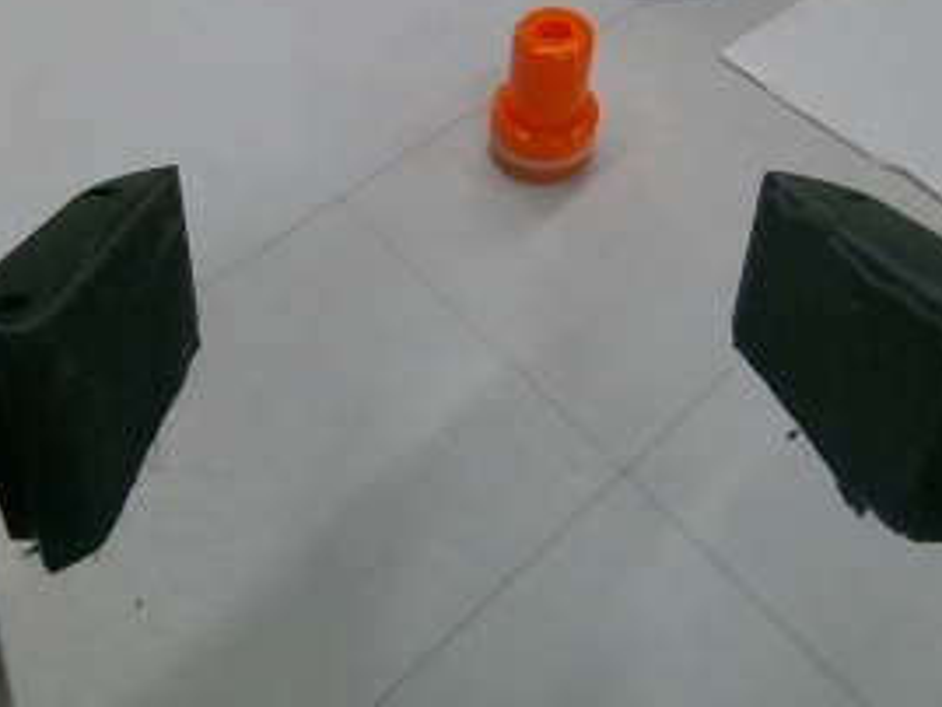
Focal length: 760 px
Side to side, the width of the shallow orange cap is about 22 millimetres.
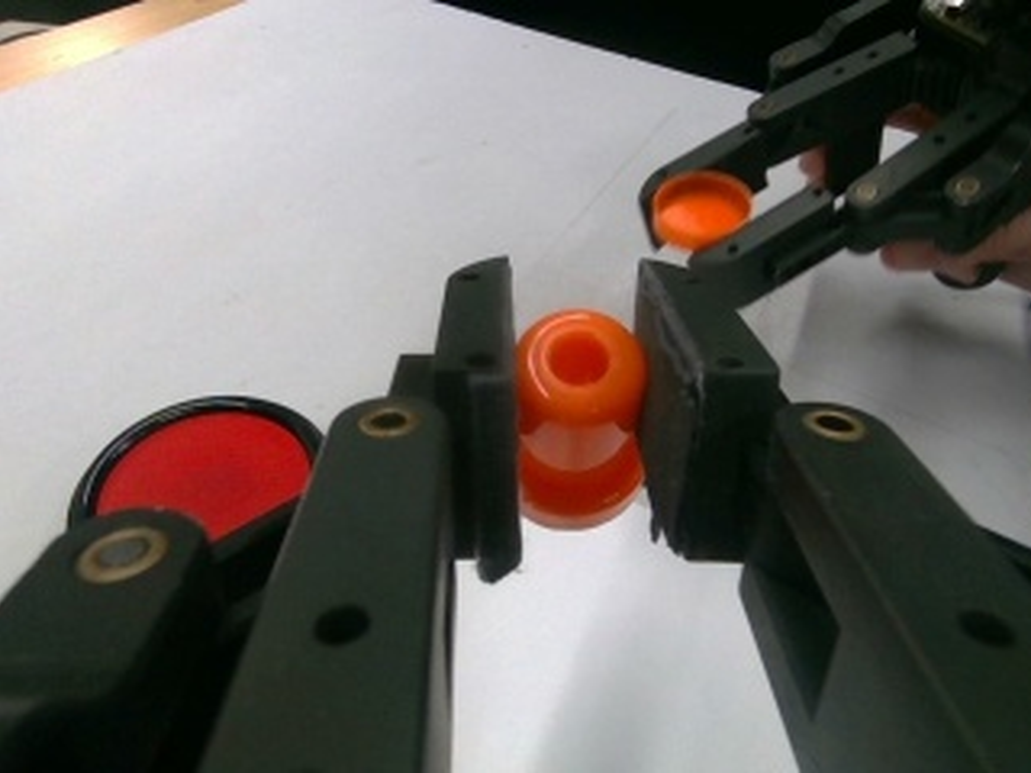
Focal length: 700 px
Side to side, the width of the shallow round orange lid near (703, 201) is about 27 millimetres.
